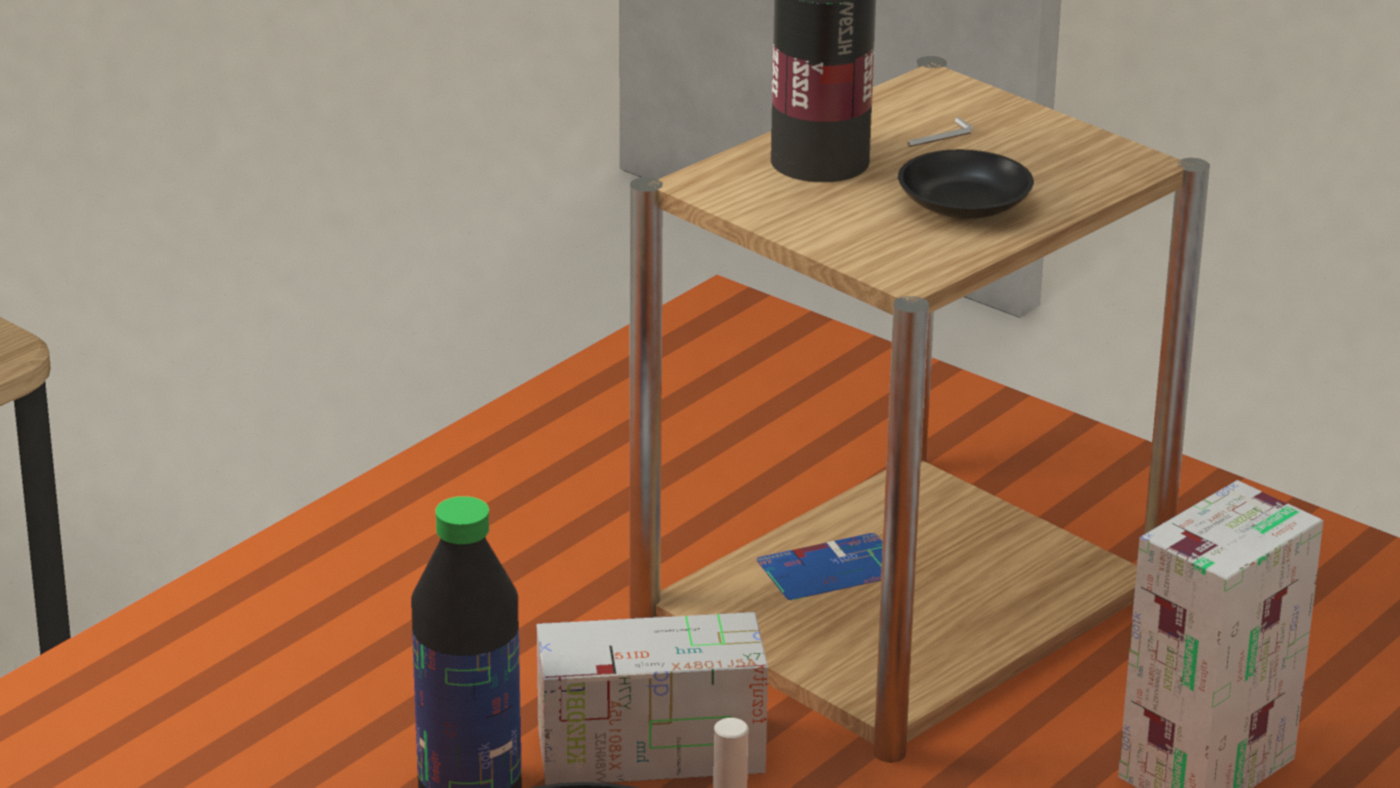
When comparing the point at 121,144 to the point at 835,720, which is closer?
the point at 835,720

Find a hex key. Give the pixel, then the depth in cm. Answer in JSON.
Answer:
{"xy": [944, 135], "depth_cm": 203.9}

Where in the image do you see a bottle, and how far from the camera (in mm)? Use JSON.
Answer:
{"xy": [466, 658], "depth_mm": 1887}

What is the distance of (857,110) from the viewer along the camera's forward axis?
1.972 metres

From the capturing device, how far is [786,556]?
2.172 m

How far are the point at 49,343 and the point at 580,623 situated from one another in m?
1.893

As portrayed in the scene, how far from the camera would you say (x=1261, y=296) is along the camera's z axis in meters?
3.879

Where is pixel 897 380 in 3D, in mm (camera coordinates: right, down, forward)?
(111, -8, 1870)

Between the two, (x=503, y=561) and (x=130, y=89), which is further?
(x=130, y=89)

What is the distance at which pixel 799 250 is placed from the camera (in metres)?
1.910

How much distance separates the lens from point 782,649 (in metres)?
2.080

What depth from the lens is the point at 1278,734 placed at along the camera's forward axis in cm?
197.8

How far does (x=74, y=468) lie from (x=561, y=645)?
165.4 cm

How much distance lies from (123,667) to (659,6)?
204.6 cm

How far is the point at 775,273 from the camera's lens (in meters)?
3.916

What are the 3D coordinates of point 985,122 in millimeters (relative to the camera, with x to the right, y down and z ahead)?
(177, -168, 2064)

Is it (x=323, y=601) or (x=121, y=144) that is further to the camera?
(x=121, y=144)

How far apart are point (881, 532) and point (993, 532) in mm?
74

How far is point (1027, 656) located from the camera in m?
2.081
